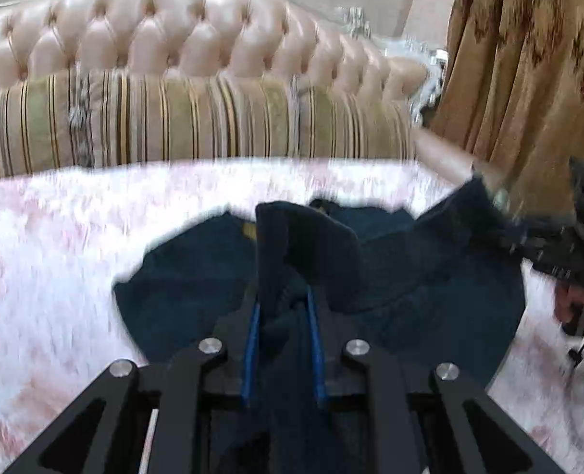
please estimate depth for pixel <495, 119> Depth: 0.947 m.
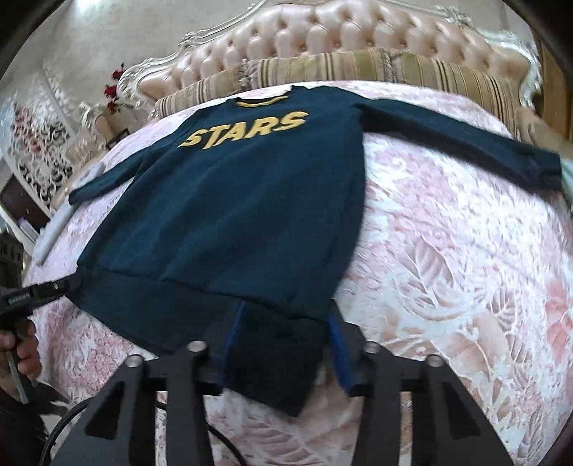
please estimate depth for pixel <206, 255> Depth: 0.152 m.
